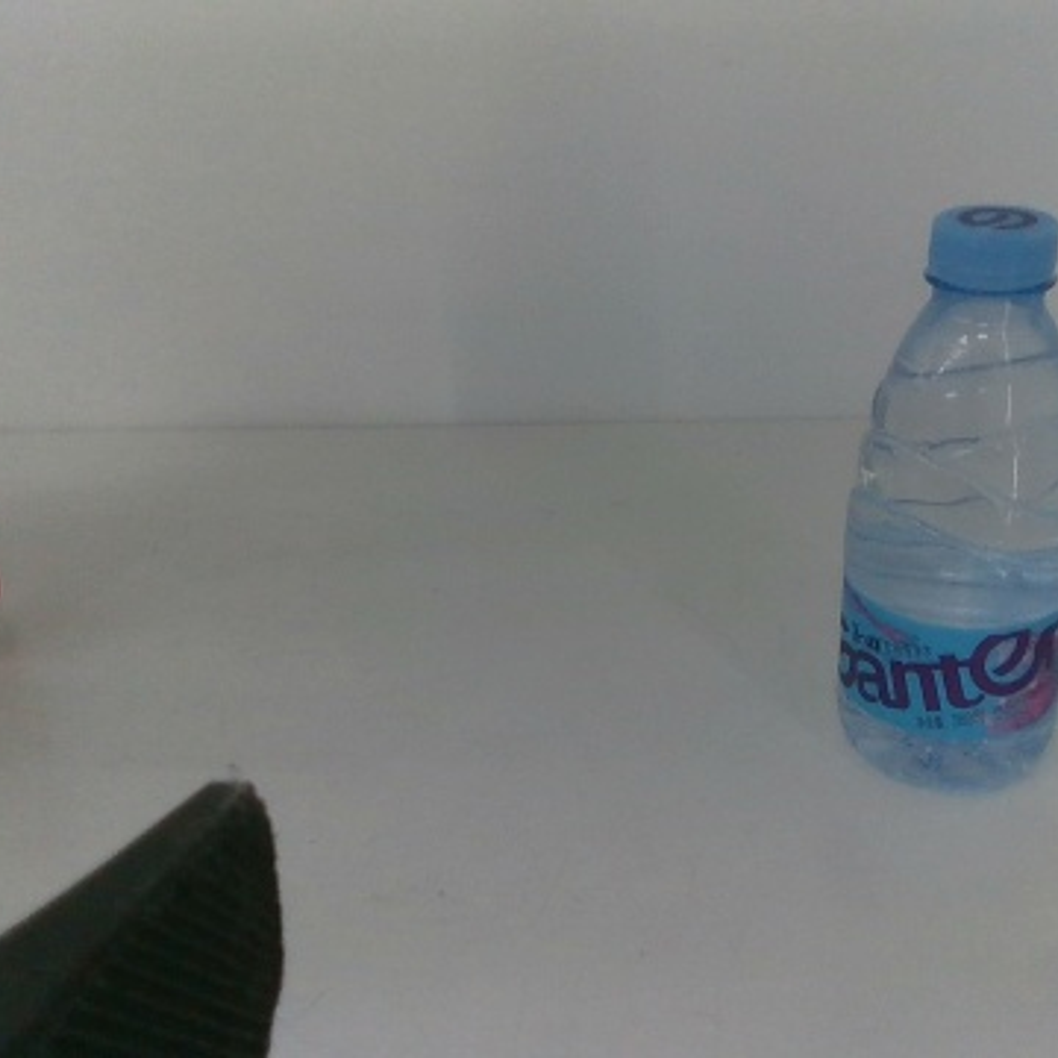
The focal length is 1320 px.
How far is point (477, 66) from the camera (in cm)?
56.2
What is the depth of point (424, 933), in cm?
35.1
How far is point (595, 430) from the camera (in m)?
0.641
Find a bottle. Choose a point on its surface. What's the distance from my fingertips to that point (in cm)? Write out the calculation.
Where the fingertips would meet: at (674, 895), depth ≈ 11.9 cm
Bottle: at (968, 509), depth ≈ 36.0 cm
Ahead = object depth − fingertip depth = 36.0 − 11.9 = 24.1 cm
Right of the fingertips ≈ 9.5 cm
Down from the fingertips ≈ -4.0 cm
Total distance = √(ahead² + right² + down²) = √(24.1² + 9.5² + (-4.0)²) = 26.2 cm
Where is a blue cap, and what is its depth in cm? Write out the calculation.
Pixel: (994, 239)
Edge pixels: (930, 249), (1056, 249)
Size in the image = 1056 − 930 = 126 px
Physical size ≈ 3.1 cm
Distance = focal length × physical size ÷ size in the image = 1320 × 3.1 ÷ 126 = 32.5 cm
